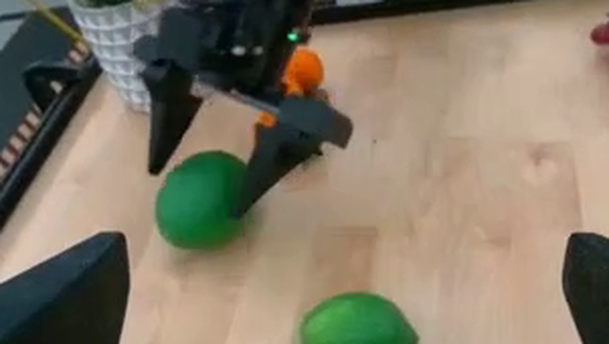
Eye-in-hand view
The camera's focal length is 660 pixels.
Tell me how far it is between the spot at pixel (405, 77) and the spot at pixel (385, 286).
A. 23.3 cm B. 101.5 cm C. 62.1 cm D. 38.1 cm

A. 23.3 cm

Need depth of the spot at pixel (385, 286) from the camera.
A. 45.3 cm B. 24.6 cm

A. 45.3 cm

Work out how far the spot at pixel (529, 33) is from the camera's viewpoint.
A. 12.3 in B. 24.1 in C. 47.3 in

B. 24.1 in

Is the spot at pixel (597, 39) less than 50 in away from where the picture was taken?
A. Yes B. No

A. Yes

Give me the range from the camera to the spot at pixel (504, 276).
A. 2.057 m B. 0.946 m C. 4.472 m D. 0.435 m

D. 0.435 m

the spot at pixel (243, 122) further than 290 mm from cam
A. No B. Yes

B. Yes

